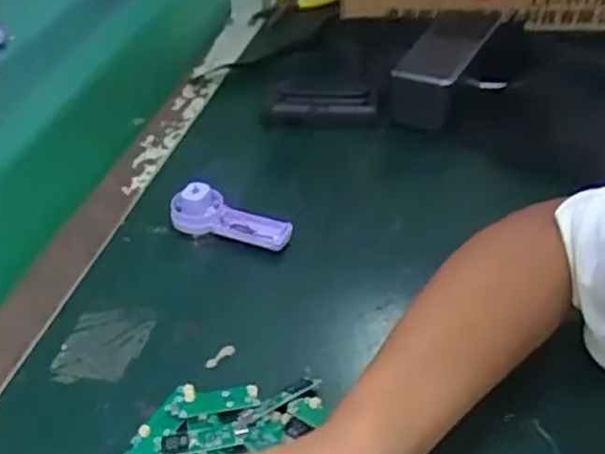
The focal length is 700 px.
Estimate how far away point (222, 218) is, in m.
0.503
